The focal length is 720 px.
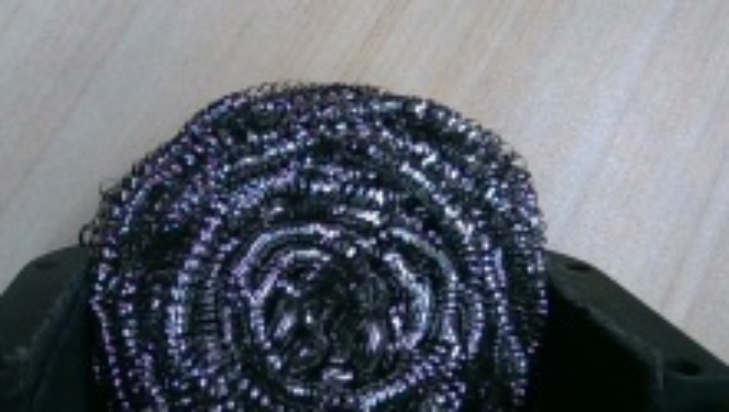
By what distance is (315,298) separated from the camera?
0.071 meters

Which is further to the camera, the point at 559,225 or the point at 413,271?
the point at 559,225

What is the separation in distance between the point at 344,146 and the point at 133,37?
0.066 m

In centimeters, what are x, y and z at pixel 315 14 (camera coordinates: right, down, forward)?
(-0.9, -3.4, 13.0)

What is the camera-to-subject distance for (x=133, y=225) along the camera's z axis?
7.5 centimetres

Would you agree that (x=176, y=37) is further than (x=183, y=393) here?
Yes

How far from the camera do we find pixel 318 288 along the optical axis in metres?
0.071

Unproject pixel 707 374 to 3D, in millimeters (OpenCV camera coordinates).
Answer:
(31, 16, 71)

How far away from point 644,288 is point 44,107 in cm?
10.8

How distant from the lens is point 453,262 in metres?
0.075

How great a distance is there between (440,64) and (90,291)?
79 millimetres

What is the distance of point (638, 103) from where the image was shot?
5.48 inches

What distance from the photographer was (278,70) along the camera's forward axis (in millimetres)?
126

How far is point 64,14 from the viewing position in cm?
12.0

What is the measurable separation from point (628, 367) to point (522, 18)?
0.081 metres

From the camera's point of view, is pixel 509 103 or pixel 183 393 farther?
pixel 509 103

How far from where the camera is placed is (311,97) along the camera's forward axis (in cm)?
7.6

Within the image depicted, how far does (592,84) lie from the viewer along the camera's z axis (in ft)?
0.453

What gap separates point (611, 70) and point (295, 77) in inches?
2.26

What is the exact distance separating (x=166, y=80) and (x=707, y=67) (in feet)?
0.322

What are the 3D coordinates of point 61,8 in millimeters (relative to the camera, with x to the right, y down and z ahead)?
(-53, -35, 120)
